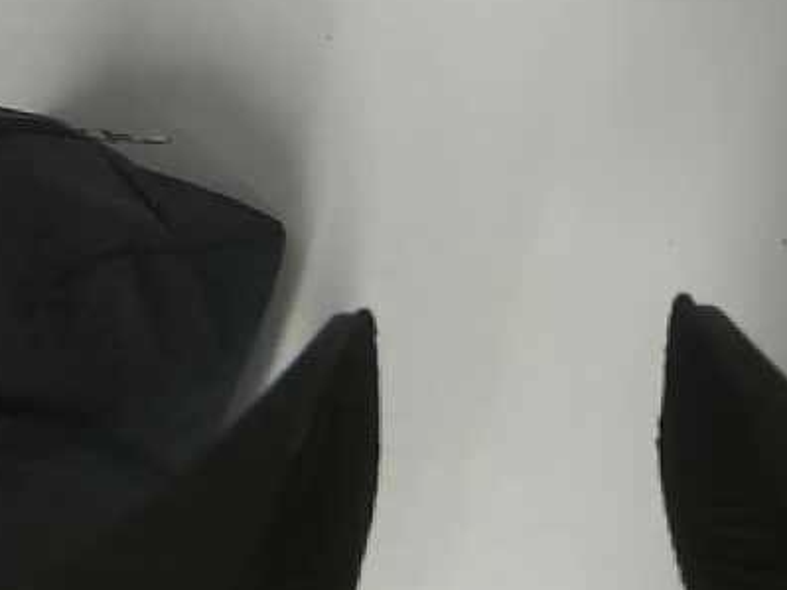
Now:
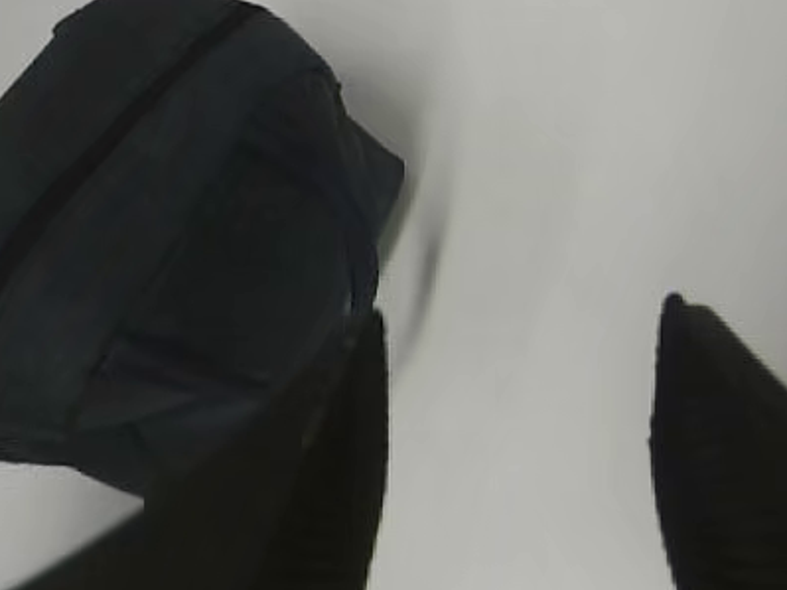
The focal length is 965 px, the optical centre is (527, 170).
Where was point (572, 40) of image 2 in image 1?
[524, 27]
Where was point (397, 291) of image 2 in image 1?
hidden
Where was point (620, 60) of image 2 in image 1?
[592, 62]
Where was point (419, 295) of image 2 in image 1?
hidden
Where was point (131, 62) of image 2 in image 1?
out of view
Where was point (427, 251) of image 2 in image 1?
hidden
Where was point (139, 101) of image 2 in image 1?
out of view
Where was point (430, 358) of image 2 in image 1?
hidden
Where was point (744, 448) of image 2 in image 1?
on the gripper
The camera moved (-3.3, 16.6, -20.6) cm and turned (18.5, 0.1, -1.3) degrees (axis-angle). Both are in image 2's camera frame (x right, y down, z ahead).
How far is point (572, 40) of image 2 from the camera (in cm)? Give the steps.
In image 1: (524, 27)
Lens distortion: small
Without the rotation = (524, 27) rotated by (-18.5, -0.1, 1.3) degrees = (522, 341)
Disparity in y = 341 - 40 = 301 px
Pixels from centre = 341 - 170 = 171 px
Depth = (focal length * move down - pixels from centre * move ahead) / disparity = (965 * 16.6 - 171 * (-20.6)) / 301 = (16019 - (-3522.6)) / 301 = 19541.6 / 301 = 64.9 cm
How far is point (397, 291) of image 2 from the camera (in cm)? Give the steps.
In image 1: hidden, so can't triangulate
Depth ~ 57.5 cm
